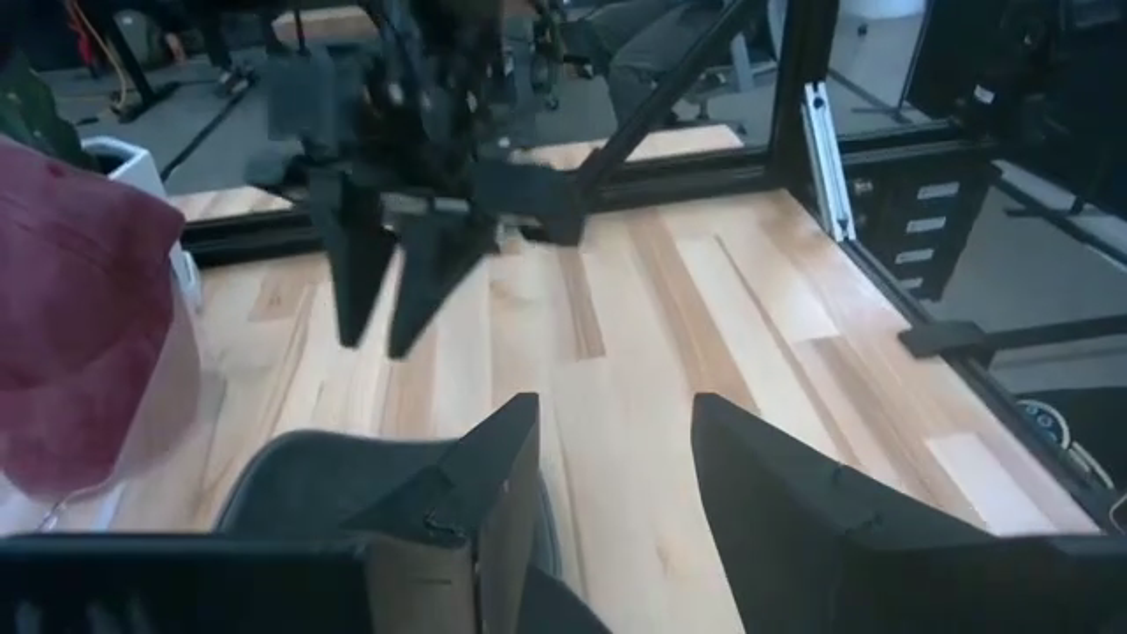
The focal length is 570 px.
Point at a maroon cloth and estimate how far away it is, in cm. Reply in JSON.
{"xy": [88, 231], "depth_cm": 33.0}
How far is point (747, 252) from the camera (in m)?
0.521
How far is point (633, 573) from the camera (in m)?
0.303
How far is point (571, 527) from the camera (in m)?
0.327
